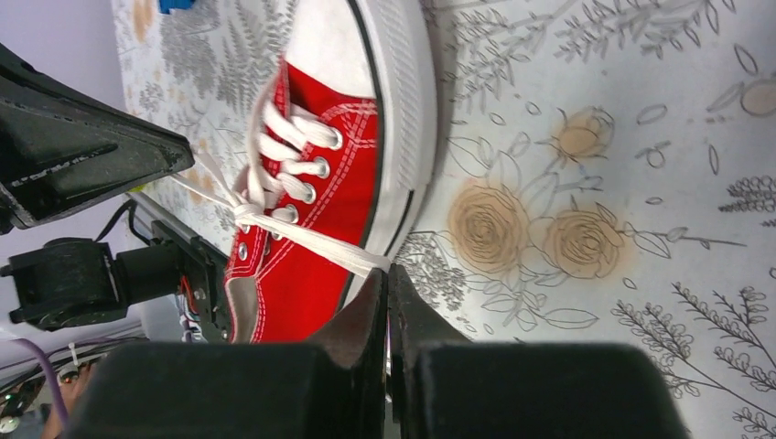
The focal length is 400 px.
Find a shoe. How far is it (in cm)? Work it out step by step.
Location: (324, 197)
Edges: (250, 119), (408, 230)
Span in pixels = sqrt((408 - 250)^2 + (230 - 119)^2) = 193 px
Physical span: about 9.5 cm
Depth = focal length * physical span / span in pixels = 400 * 9.5 / 193 = 19.7 cm
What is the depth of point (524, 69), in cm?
15.0
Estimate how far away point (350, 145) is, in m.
0.18
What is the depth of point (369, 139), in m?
0.17
